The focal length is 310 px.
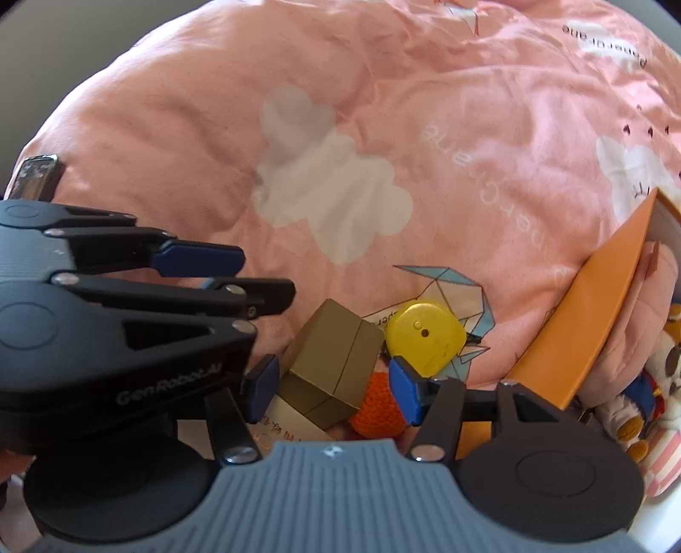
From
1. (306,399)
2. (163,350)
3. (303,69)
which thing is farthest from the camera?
(303,69)

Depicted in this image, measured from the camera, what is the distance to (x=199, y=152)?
0.18 meters

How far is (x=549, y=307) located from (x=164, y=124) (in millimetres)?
311

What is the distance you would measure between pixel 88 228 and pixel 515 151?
0.31 m

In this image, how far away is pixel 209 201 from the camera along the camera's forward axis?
19.5 centimetres

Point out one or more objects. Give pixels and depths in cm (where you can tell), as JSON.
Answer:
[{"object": "white card", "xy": [289, 420]}, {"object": "gold-brown box", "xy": [336, 365], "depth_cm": 13.3}, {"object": "orange crocheted ball", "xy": [377, 410], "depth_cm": 17.6}, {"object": "yellow round tape measure", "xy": [425, 340], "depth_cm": 20.8}]

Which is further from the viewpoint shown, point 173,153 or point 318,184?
point 318,184

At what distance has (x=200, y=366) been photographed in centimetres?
7.7

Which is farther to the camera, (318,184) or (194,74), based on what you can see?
(318,184)

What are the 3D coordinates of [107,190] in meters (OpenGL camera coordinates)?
(-0.135, 0.058, -0.150)

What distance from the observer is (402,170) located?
0.784 ft

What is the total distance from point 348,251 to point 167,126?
0.511ft

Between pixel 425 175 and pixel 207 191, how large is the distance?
0.16m

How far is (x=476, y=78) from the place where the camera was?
0.25 m

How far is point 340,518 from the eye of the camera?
0.04 metres

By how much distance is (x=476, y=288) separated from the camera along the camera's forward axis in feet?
0.71

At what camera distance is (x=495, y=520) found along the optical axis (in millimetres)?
37

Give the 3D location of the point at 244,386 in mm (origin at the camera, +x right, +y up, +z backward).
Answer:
(-30, -33, -101)
